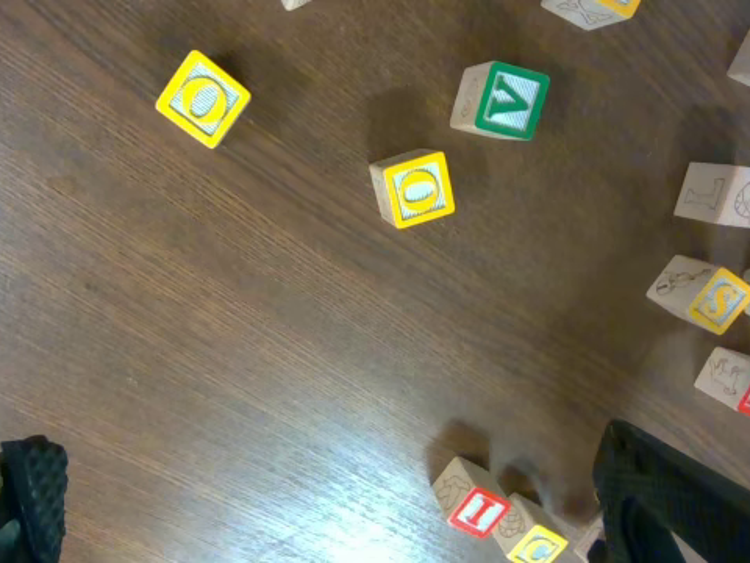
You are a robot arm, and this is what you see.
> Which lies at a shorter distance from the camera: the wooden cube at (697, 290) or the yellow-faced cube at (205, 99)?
the yellow-faced cube
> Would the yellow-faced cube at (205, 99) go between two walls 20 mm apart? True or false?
false
